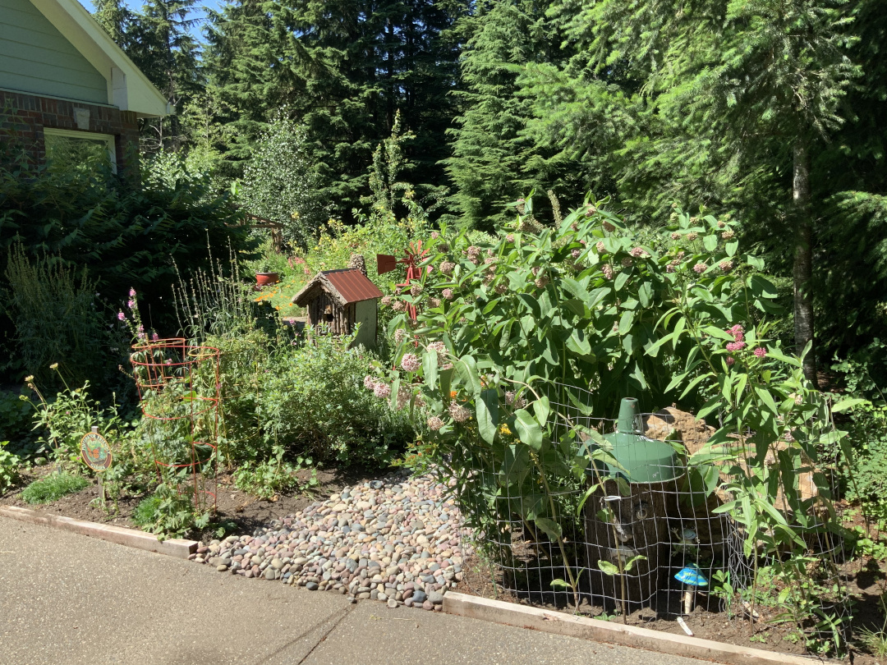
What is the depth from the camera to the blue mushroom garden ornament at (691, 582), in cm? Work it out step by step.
Opposite edges: (678, 571), (690, 613)
Physical size parallel to the image plane ≈ 20.5 cm
Size in the image = √((690 − 678)² + (613 − 571)²) = 44 px
Focal length ≈ 680 px
Distance = focal length × physical size / size in the image = 680 × 20.5 / 44 = 316.8 cm
